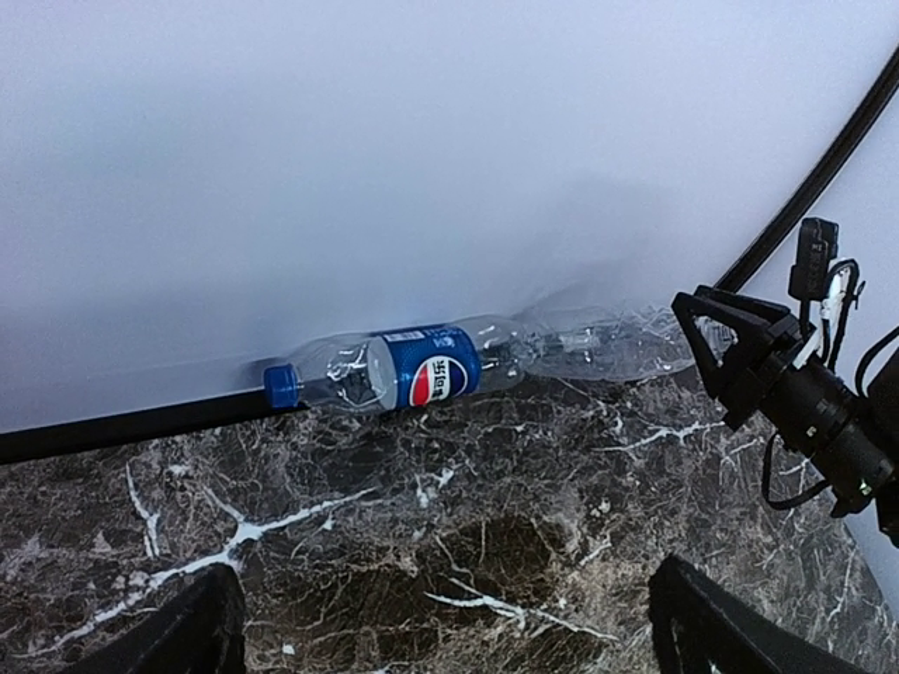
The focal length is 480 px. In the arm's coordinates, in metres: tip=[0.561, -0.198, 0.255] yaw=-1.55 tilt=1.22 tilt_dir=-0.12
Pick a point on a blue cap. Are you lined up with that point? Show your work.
Blue cap: at (283, 385)
Going straight down, the gripper lands at: (317, 668)
Error right in the image ≈ -0.054 m
Error up in the image ≈ 0.187 m
Image right, in the arm's axes = (cos(yaw), sin(yaw)) = (cos(-1.55), sin(-1.55)) = (0.021, -1.000)
Image up, in the arm's axes = (-sin(yaw), cos(yaw)) = (1.000, 0.021)
Move = error right * image right + error up * image up = -0.054 * (0.021, -1.000) + 0.187 * (1.000, 0.021) = (0.186, 0.058) m
Target = tip + move = (0.561, -0.198) + (0.186, 0.058) = (0.747, -0.140) m
Length of the move = sqrt(0.186^2 + 0.058^2) = 0.195 m
Lined up (within 0.02 m)? 0.195 >= 0.02, so no
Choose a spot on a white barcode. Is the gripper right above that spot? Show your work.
White barcode: at (395, 336)
Going straight down, the gripper lands at: (317, 668)
Error right in the image ≈ 0.023 m
Error up in the image ≈ 0.247 m
Image right, in the arm's axes = (cos(yaw), sin(yaw)) = (cos(-1.55), sin(-1.55)) = (0.021, -1.000)
Image up, in the arm's axes = (-sin(yaw), cos(yaw)) = (1.000, 0.021)
Move = error right * image right + error up * image up = 0.023 * (0.021, -1.000) + 0.247 * (1.000, 0.021) = (0.247, -0.018) m
Target = tip + move = (0.561, -0.198) + (0.247, -0.018) = (0.808, -0.216) m
Length of the move = sqrt(0.247^2 + (-0.018)^2) = 0.248 m
Lined up (within 0.02 m)? 0.248 >= 0.02, so no
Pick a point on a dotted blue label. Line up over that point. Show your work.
Dotted blue label: at (436, 357)
Going straight down, the gripper lands at: (317, 668)
Error right in the image ≈ 0.057 m
Error up in the image ≈ 0.233 m
Image right, in the arm's axes = (cos(yaw), sin(yaw)) = (cos(-1.55), sin(-1.55)) = (0.021, -1.000)
Image up, in the arm's axes = (-sin(yaw), cos(yaw)) = (1.000, 0.021)
Move = error right * image right + error up * image up = 0.057 * (0.021, -1.000) + 0.233 * (1.000, 0.021) = (0.234, -0.052) m
Target = tip + move = (0.561, -0.198) + (0.234, -0.052) = (0.795, -0.250) m
Length of the move = sqrt(0.234^2 + (-0.052)^2) = 0.240 m
Lined up already (within 0.02 m)? 0.240 >= 0.02, so no
